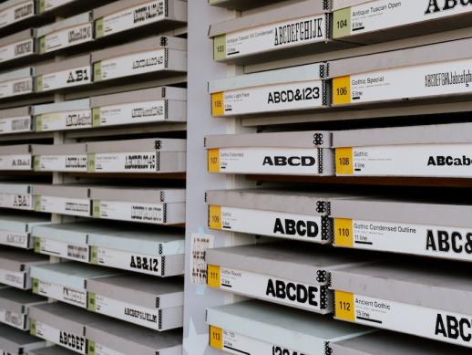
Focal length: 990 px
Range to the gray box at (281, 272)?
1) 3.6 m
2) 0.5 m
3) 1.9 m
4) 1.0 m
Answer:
3
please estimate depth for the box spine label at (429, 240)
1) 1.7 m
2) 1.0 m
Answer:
1
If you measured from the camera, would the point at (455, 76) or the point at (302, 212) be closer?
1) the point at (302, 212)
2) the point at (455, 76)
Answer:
2
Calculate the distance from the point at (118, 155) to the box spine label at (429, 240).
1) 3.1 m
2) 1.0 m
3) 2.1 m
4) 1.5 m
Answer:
2
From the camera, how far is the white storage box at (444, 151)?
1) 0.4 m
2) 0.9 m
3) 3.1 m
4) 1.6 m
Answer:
4
